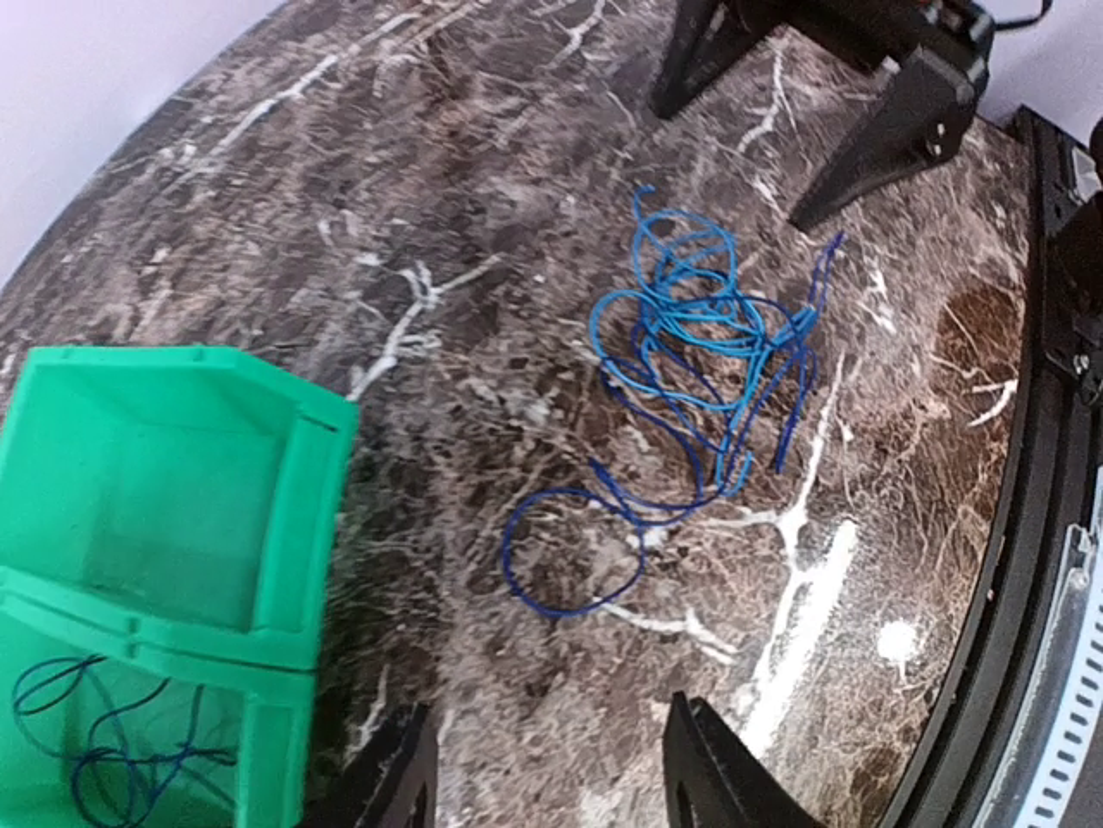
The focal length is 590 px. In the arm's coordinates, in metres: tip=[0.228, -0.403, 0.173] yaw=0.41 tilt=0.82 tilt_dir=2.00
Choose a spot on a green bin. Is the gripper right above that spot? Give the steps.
Green bin: at (173, 466)
Spot straight below the gripper: (558, 686)
Offset right in the picture ≈ -0.206 m
Offset up in the picture ≈ 0.100 m
Picture right, in the arm's axes = (cos(yaw), sin(yaw)) = (cos(0.41), sin(0.41)) = (0.917, 0.399)
Picture up, in the arm's axes = (-sin(yaw), cos(yaw)) = (-0.399, 0.917)
Move = offset right × picture right + offset up × picture up = -0.206 × (0.917, 0.399) + 0.100 × (-0.399, 0.917) = (-0.229, 0.010) m
Goal = tip + move = (0.228, -0.403) + (-0.229, 0.010) = (-0.001, -0.393) m
Distance to move = √((-0.229)² + 0.010²) = 0.229 m
Lined up (within 0.02 m)? 0.229 ≥ 0.02, so no
